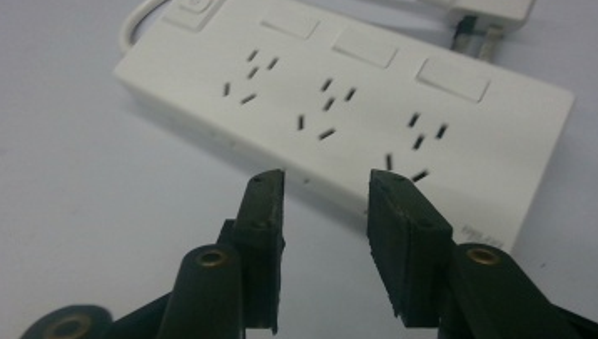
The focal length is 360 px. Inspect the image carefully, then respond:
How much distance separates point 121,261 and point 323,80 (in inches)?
5.26

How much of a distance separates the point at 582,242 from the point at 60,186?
0.260 meters

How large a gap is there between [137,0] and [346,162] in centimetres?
20.4

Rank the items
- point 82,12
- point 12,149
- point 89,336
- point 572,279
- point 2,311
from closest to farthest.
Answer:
point 89,336 < point 572,279 < point 2,311 < point 12,149 < point 82,12

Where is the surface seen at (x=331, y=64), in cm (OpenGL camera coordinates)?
(1.6, 5.1, -17.8)

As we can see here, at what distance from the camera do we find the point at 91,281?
177 millimetres

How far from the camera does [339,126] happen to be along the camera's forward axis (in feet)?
0.536

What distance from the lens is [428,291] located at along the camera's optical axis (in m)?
0.074

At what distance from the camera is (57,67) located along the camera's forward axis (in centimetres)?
24.2

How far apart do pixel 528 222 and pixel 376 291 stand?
7.2 centimetres

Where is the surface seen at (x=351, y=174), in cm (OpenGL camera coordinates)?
(2.2, -0.2, -15.3)

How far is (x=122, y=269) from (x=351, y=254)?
11.2 centimetres

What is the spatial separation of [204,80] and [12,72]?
6.40 inches

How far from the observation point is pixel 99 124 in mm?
217

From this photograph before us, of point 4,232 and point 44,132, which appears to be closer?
point 4,232

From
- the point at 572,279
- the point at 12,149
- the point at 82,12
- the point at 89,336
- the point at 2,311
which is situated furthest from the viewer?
the point at 82,12

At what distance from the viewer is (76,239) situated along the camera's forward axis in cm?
18.8

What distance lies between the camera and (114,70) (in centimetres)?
20.0

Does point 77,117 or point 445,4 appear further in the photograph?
point 77,117

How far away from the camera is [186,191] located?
0.621ft

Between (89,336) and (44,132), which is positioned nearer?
(89,336)

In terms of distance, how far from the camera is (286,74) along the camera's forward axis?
0.180 meters

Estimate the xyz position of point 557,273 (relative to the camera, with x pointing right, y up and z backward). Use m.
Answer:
(0.106, -0.043, -0.148)
